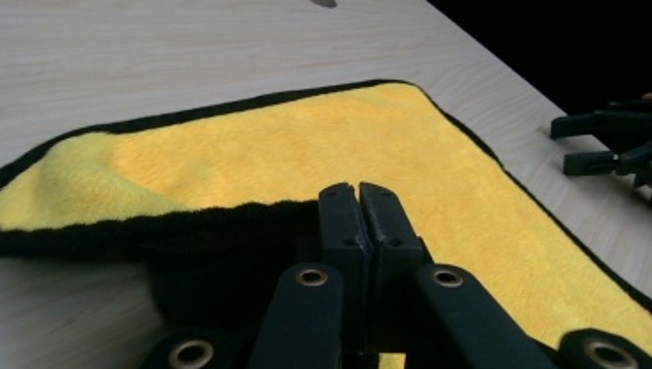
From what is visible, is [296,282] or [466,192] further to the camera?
[466,192]

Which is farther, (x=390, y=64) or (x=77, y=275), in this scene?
(x=390, y=64)

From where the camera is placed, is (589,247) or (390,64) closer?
(589,247)

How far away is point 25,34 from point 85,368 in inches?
7.71

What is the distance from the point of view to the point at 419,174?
275mm

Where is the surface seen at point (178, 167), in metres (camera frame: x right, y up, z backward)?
(-0.077, 0.009, -0.198)

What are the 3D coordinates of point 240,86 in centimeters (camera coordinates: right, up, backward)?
(-6.0, 6.9, -26.7)

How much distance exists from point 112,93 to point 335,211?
0.18 m

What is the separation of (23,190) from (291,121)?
15.4cm

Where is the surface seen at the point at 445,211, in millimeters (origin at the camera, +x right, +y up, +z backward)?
(80, -19, -260)

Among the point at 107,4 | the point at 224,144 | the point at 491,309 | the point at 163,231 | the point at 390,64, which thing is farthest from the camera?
the point at 390,64

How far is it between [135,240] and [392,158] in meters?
0.18

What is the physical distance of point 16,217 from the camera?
13.5cm

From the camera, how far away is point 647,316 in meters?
0.28

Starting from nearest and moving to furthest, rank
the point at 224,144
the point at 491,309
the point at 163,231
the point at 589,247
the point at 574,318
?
the point at 491,309, the point at 163,231, the point at 224,144, the point at 574,318, the point at 589,247

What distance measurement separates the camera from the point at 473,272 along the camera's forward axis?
232 millimetres

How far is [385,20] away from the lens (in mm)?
475

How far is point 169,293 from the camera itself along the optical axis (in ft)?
0.48

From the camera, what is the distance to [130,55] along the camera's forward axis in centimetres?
24.0

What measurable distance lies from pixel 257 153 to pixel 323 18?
0.776 feet

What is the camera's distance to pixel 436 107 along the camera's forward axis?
14.09 inches

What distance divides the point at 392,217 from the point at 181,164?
144mm

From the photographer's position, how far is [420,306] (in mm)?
68
